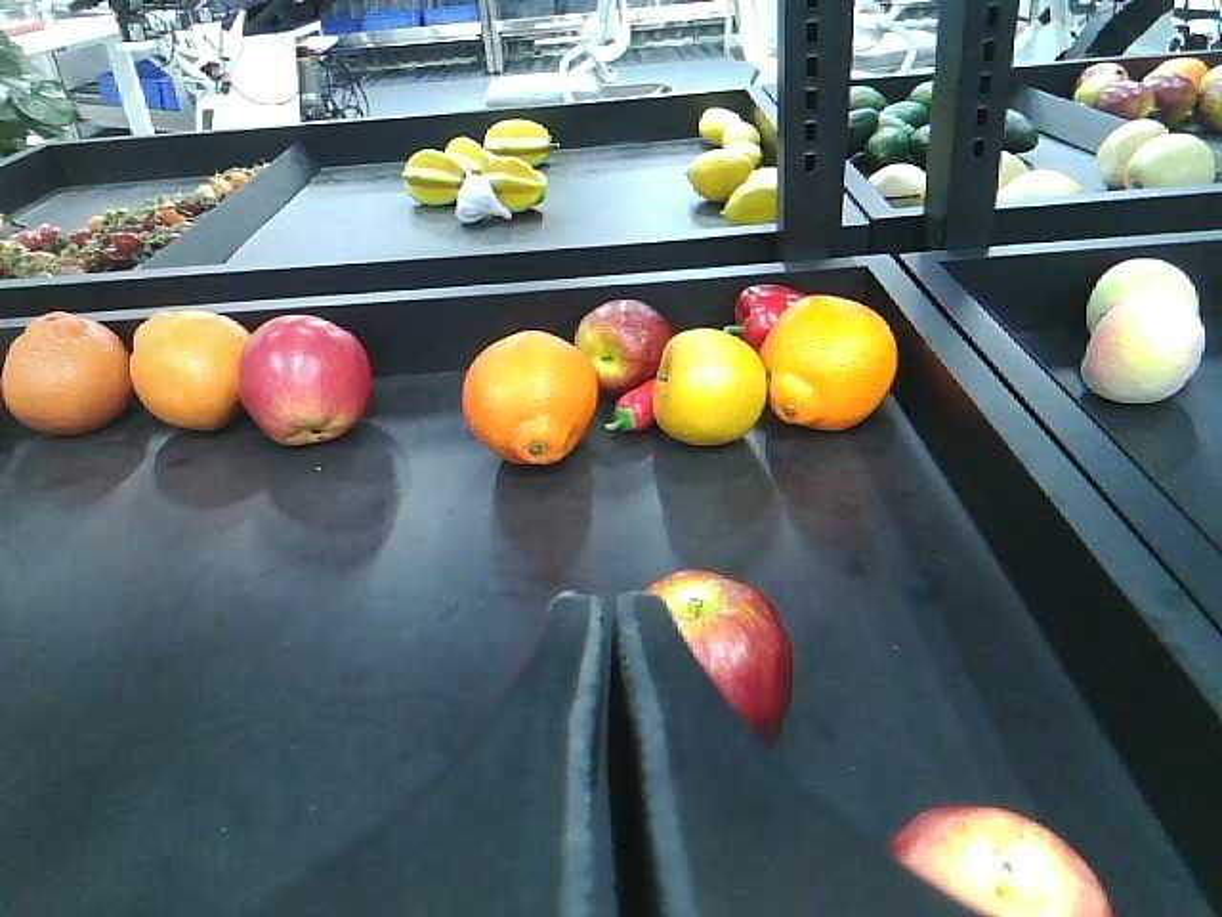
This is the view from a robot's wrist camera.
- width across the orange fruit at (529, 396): 9.2 cm
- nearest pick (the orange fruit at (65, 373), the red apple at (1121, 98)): the orange fruit
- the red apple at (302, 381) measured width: 9.4 cm
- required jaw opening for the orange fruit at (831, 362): 9.0 cm
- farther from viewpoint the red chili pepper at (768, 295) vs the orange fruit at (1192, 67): the orange fruit
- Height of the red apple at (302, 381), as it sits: 9.2 cm
